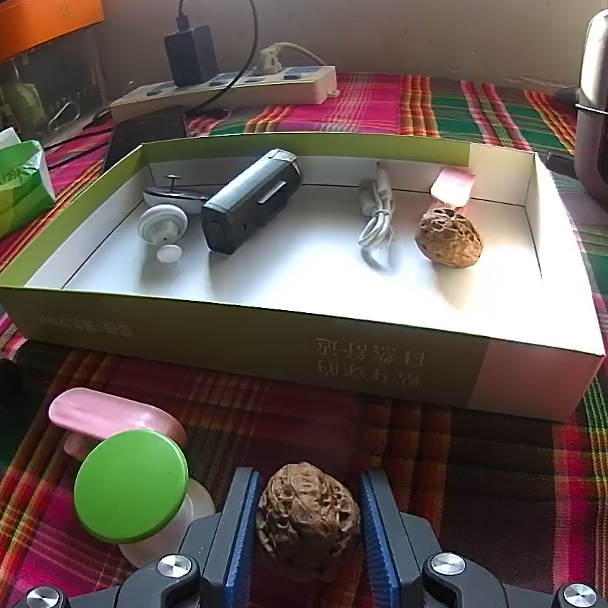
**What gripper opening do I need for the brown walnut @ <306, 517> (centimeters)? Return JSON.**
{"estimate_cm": 2.7}

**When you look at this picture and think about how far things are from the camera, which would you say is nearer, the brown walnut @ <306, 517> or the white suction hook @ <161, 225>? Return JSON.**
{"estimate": "brown walnut"}

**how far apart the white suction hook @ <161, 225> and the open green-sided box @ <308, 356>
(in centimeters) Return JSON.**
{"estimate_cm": 11.9}

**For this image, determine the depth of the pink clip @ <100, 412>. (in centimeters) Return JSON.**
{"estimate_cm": 13.1}

